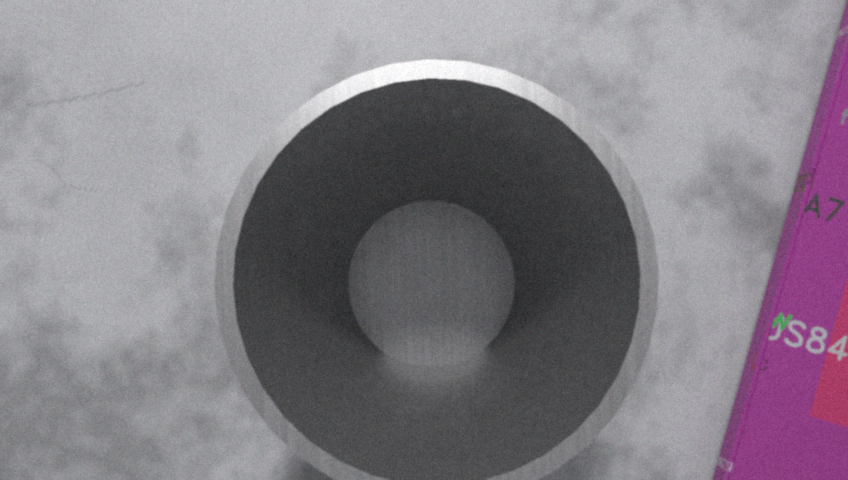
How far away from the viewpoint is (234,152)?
0.262 metres

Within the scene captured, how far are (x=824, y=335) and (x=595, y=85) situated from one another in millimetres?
89

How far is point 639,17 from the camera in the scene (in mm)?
264

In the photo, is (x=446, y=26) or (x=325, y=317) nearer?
(x=325, y=317)

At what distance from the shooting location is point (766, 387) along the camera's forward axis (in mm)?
246

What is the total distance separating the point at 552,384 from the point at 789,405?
0.313ft

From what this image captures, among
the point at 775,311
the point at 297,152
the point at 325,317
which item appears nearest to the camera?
the point at 297,152

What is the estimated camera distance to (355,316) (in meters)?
0.255

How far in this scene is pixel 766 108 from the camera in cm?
26.2

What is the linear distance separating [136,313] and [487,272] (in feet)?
0.315

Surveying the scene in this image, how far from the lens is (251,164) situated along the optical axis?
156mm

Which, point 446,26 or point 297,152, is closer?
point 297,152

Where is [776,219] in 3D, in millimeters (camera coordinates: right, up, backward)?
(97, 6, -261)

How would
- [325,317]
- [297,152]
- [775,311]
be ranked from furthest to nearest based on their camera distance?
[775,311] → [325,317] → [297,152]

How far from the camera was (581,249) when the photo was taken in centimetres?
18.8

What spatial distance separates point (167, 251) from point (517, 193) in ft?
0.341

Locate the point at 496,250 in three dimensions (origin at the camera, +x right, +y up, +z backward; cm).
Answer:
(2.0, -0.3, -25.6)

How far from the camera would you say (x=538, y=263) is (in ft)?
0.742

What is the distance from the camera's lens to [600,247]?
175mm

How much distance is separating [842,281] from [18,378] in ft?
0.724

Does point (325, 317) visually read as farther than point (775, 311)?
No

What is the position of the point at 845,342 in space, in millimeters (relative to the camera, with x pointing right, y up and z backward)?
(109, -27, -247)

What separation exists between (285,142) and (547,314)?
8.3 centimetres
